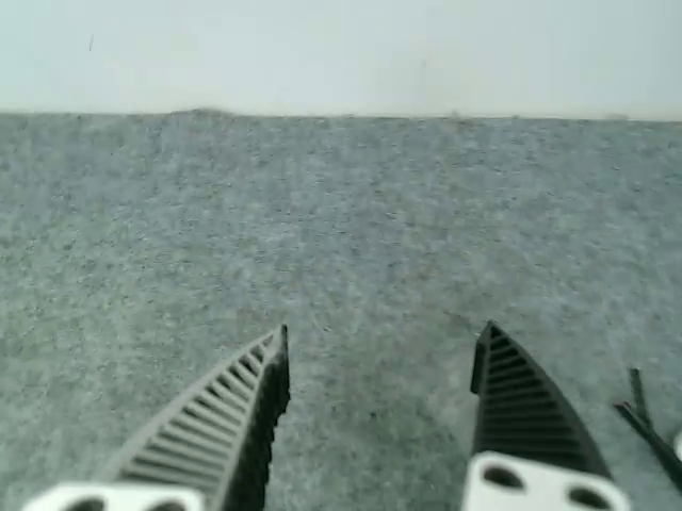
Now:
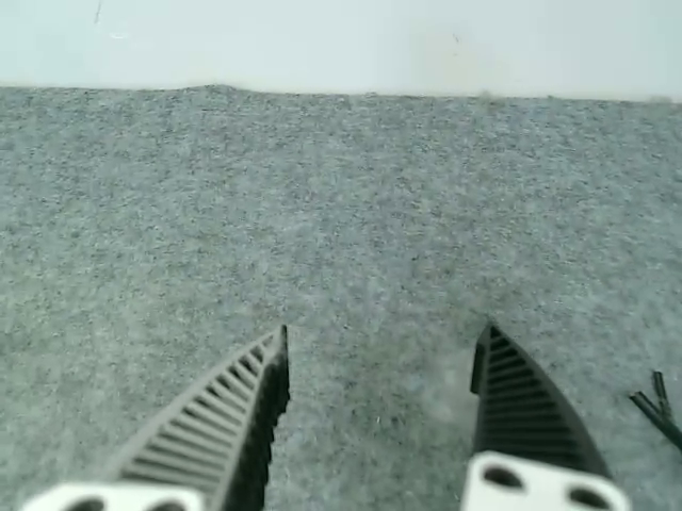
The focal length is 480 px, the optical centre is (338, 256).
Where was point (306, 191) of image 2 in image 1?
[288, 204]
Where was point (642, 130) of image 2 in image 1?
[601, 145]
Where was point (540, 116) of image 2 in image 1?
[507, 134]
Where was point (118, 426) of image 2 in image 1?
[107, 425]
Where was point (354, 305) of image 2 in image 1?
[333, 308]
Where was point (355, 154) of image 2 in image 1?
[334, 171]
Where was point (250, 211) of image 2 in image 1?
[235, 223]
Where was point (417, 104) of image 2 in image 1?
[391, 125]
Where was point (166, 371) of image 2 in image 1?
[154, 372]
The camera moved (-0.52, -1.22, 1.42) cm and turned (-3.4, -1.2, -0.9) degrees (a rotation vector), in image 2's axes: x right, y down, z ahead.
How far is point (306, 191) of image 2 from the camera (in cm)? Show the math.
Match in image 1: (288, 204)
Lens distortion: small
Corrected for the turn = (288, 204) rotated by (3.4, 1.2, 0.9) degrees = (299, 174)
Parallax in y = 174 - 191 = -17 px
Pixels from centre = 174 - 256 = -82 px
Depth = (focal length · move down - pixels from centre · move ahead) / parallax = (480 · (-1.22) - (-82) · 1.42) / (-17) = (-585.6 - (-116.44)) / (-17) = -469.16 / (-17) = 27.6 cm
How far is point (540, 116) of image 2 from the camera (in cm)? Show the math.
Match in image 1: (507, 134)
Lens distortion: small
Corrected for the turn = (507, 134) rotated by (3.4, 1.2, 0.9) degrees = (524, 105)
Parallax in x = 524 - 540 = -16 px
Pixels from centre = 524 - 338 = 186 px
Depth = (focal length · move right - pixels from centre · move ahead) / parallax = (480 · (-0.52) - 186 · 1.42) / (-16) = (-249.6 - 264.12) / (-16) = -513.72 / (-16) = 32.1 cm
